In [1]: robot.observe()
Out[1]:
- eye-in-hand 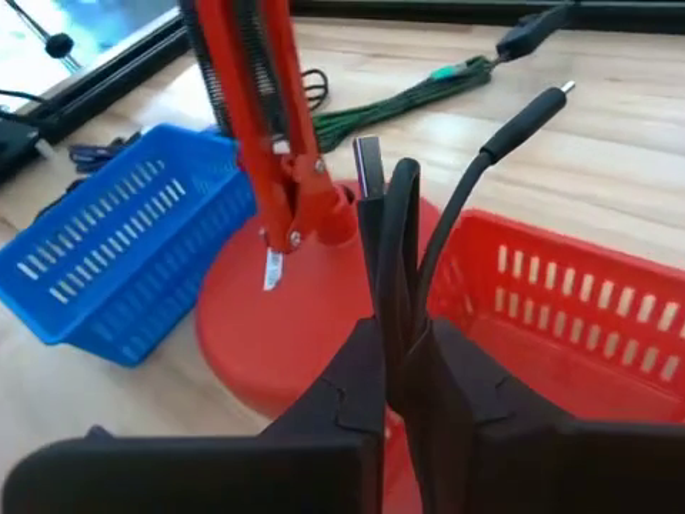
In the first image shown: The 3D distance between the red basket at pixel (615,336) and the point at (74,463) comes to 8.0 in.
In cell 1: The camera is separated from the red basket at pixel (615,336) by 7.4 in.
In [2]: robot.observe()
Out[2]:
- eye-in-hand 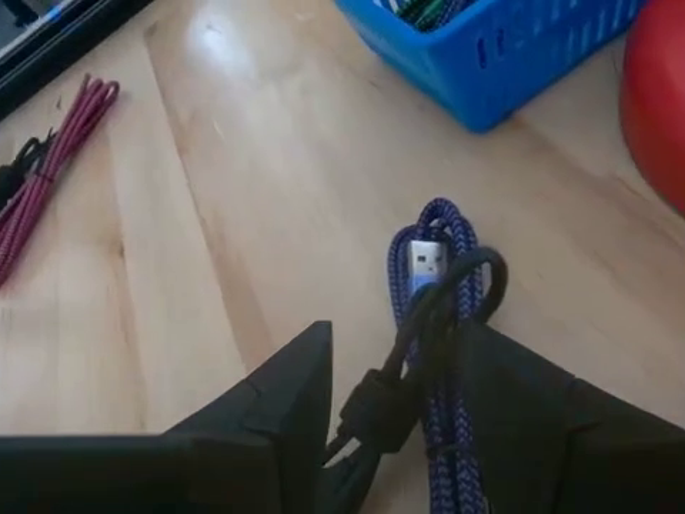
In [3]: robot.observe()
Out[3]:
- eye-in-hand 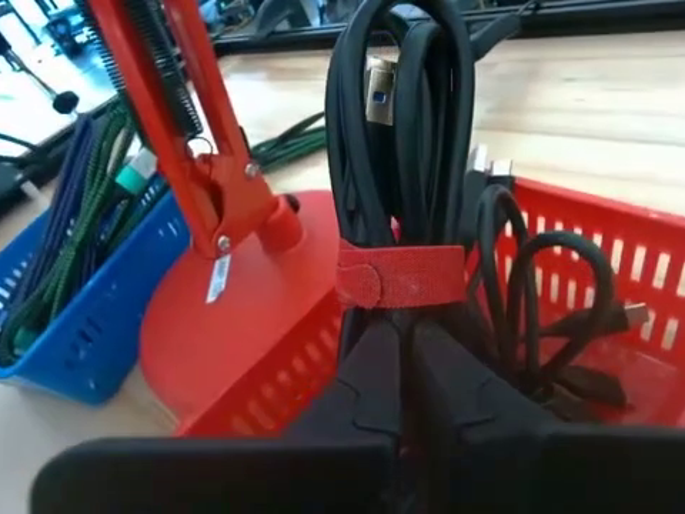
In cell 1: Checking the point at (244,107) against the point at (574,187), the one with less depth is the point at (244,107).
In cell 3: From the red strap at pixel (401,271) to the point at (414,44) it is 2.0 in.
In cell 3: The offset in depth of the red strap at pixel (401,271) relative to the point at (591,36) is -9.9 in.
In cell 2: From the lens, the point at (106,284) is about 9.5 in away.
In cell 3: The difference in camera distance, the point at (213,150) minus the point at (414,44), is 3.7 in.
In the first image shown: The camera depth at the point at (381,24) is 19.3 in.
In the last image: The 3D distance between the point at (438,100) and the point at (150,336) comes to 7.6 in.
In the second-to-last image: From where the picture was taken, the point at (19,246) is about 11.7 in away.
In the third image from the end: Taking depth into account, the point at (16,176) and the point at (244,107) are 18.0 in apart.
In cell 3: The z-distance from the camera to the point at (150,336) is 9.4 in.
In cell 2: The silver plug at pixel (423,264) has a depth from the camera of 5.6 in.
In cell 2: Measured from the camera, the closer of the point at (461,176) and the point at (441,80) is the point at (441,80).
